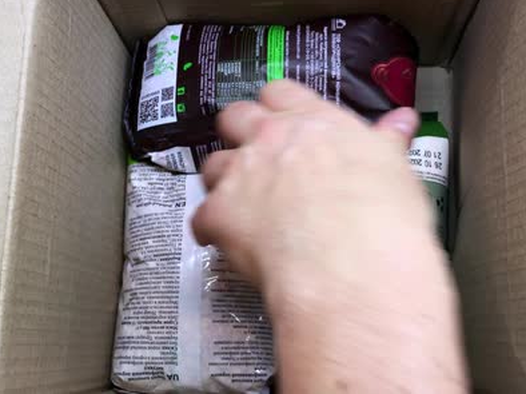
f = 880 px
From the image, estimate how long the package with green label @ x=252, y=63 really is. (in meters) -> 0.185
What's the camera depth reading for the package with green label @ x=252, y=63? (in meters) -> 0.549
